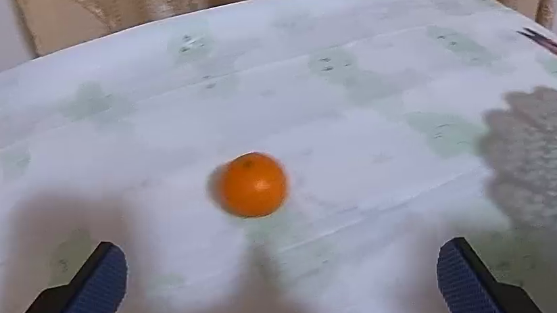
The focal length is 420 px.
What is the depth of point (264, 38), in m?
0.411
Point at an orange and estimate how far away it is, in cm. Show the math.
Location: (253, 181)
Opposite edges: (218, 185), (287, 185)
Size in pixels = 287 − 218 = 69 px
True size ≈ 4.0 cm
Distance = focal length × true size ÷ size in pixels = 420 × 4.0 ÷ 69 = 24.3 cm
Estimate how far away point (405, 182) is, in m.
0.257
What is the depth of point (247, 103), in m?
0.333
